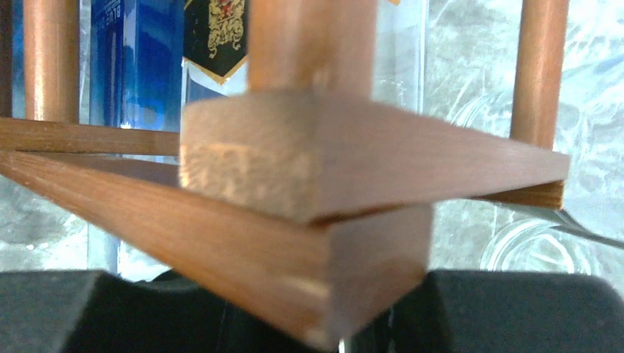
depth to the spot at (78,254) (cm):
25
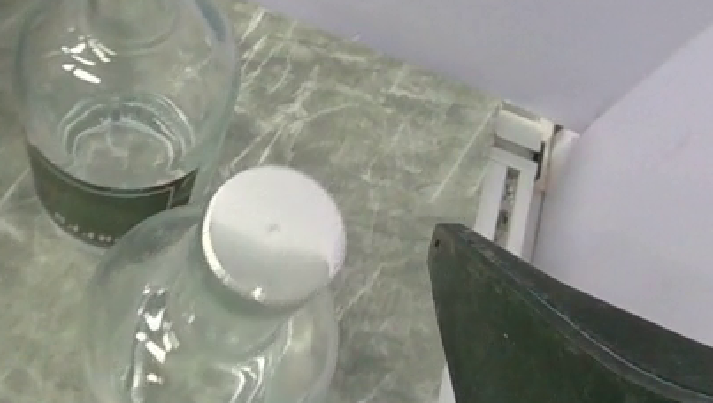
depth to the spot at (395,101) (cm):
49
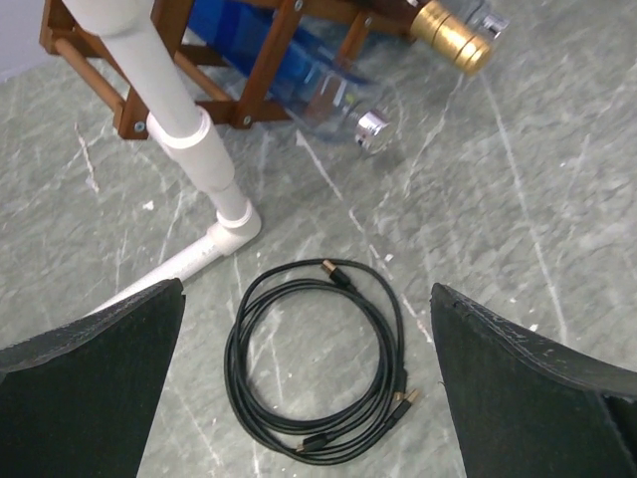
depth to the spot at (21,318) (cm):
43
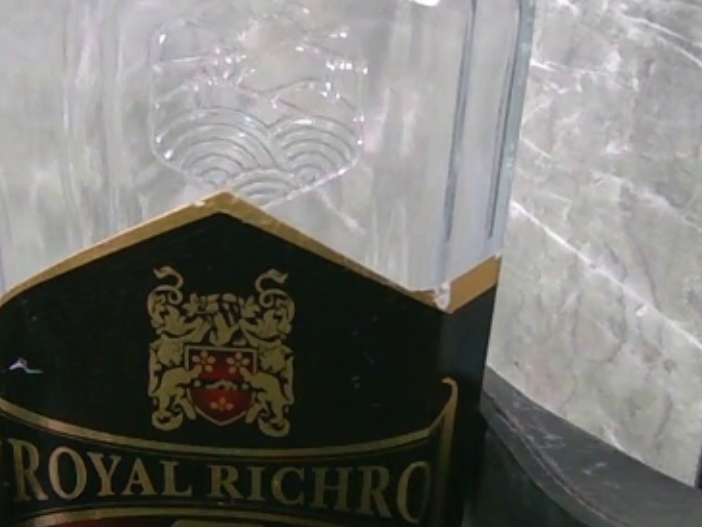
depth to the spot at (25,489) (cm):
9
